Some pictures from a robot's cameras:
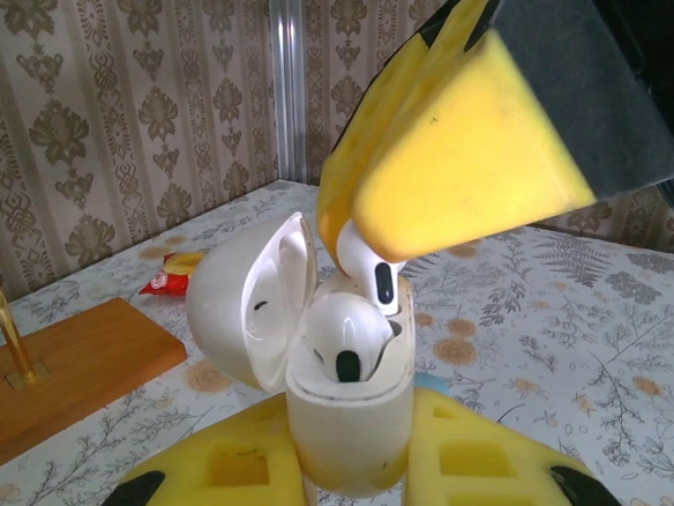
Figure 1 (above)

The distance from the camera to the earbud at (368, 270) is 8 cm.
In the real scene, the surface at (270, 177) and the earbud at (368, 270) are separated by 83 cm, point to point.
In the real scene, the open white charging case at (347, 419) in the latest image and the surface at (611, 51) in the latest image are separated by 8 cm, point to point.
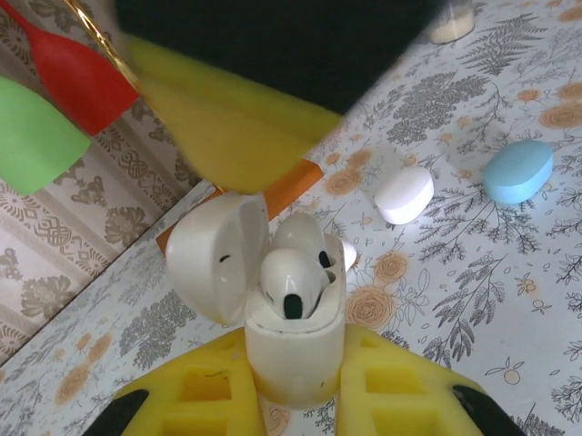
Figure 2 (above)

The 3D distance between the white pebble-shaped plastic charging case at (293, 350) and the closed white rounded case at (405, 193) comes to 27 cm.
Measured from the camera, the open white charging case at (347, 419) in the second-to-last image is 6 cm away.
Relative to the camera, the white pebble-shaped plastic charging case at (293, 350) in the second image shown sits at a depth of 6 cm.
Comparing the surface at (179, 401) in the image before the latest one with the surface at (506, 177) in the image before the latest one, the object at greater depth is the surface at (179, 401) in the image before the latest one.
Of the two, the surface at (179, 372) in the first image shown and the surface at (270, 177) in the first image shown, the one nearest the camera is the surface at (179, 372) in the first image shown.
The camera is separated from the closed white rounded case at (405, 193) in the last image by 31 cm.
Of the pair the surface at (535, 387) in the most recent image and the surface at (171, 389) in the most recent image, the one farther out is the surface at (535, 387) in the most recent image.
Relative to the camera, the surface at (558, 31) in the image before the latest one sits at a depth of 8 cm.
